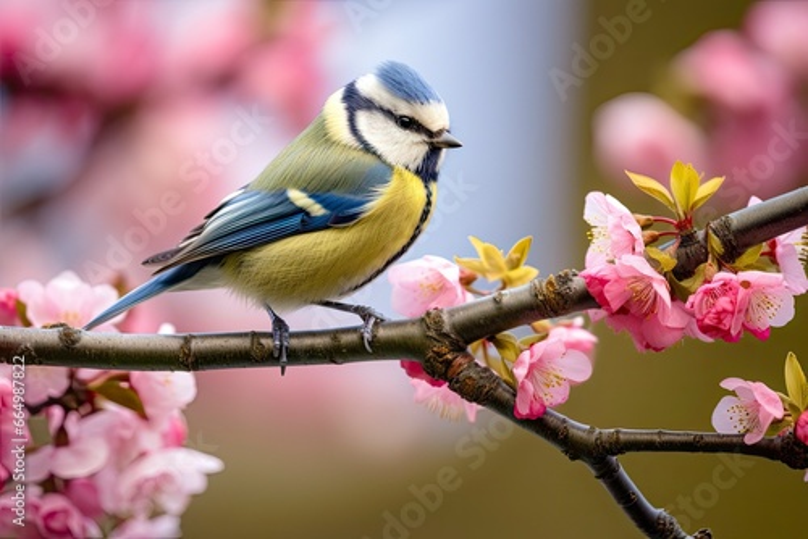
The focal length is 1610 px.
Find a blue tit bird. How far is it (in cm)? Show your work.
Location: (320, 207)
Edge pixels: (84, 326), (446, 110)
Span in the image = sqrt((446 - 84)^2 + (326 - 110)^2) = 422 px
Real span ≈ 10.5 cm
Distance = focal length * real span / span in the image = 1610 * 10.5 / 422 = 40.1 cm
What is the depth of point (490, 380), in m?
0.323
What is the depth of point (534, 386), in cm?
31.7
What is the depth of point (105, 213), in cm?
41.5
